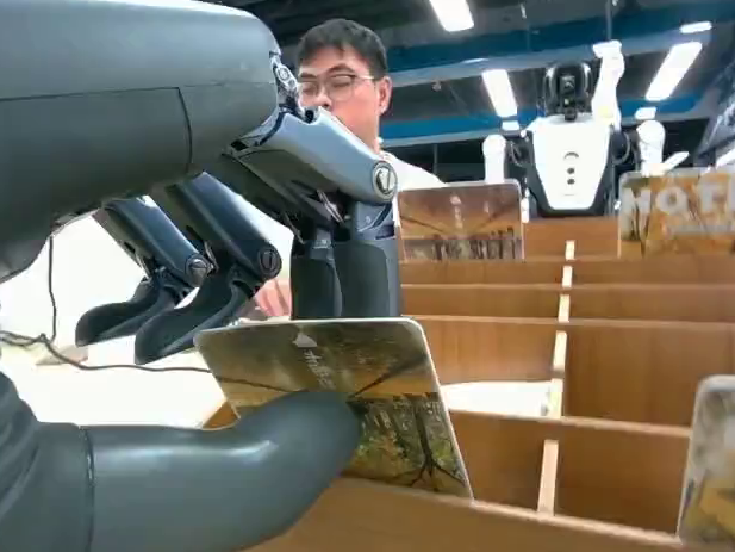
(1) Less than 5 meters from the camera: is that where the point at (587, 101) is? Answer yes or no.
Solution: Yes
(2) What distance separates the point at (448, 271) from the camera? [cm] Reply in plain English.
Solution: The distance between the lens and the point at (448, 271) is 22.0 centimeters.
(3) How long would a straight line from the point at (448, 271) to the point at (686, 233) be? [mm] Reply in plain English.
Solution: Going straight from the point at (448, 271) to the point at (686, 233) covers 88 millimeters.
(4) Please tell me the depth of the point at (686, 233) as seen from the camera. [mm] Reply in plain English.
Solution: The depth of the point at (686, 233) is 195 millimeters.
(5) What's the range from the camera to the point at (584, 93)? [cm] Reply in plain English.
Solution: From where the picture was taken, the point at (584, 93) is about 212.0 centimeters away.
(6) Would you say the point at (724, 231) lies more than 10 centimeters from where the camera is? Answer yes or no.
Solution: Yes
